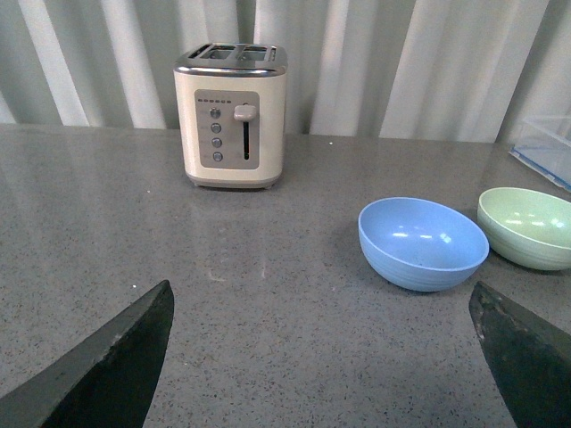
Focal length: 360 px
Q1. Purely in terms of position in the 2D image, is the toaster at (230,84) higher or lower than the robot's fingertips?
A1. higher

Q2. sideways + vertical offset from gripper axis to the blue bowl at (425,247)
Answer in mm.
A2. 158 millimetres to the right; 171 millimetres down

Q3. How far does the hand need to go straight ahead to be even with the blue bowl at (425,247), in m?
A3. ~0.271 metres

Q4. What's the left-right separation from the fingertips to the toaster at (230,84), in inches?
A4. 3.0 inches to the left

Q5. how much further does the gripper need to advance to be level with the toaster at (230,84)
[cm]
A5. ~39.3 centimetres

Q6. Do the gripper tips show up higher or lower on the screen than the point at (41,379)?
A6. higher

